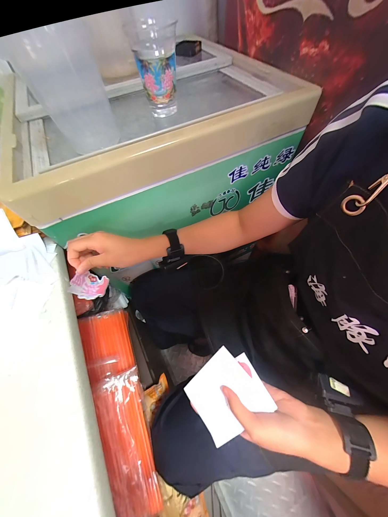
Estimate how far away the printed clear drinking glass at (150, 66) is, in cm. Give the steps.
Opposite edges: (154, 18), (153, 115)
True size ≈ 18.3 cm
Apparent size = √((154 − 153)² + (115 − 18)²) = 97 px
Focal length ≈ 180 px
Depth = focal length × true size / apparent size = 180 × 18.3 / 97 = 34.0 cm
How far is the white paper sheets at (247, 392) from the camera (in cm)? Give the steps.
Opposite edges: (203, 366), (243, 431)
True size ≈ 11.7 cm
Apparent size = √((243 − 203)² + (431 − 366)²) = 76 px
Depth = focal length × true size / apparent size = 180 × 11.7 / 76 = 27.7 cm
